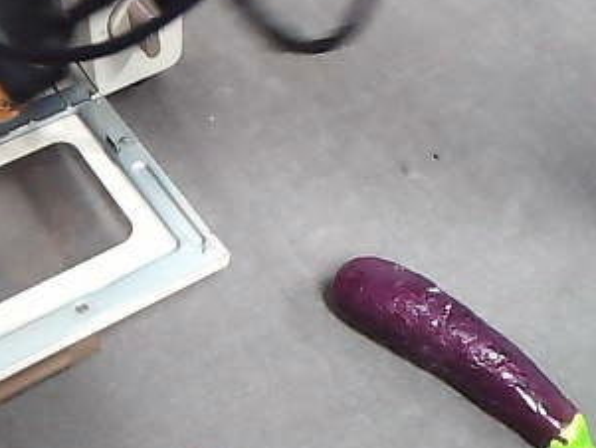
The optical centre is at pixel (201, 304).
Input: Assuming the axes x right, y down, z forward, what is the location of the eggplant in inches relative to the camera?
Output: 3.9, -0.1, 19.6
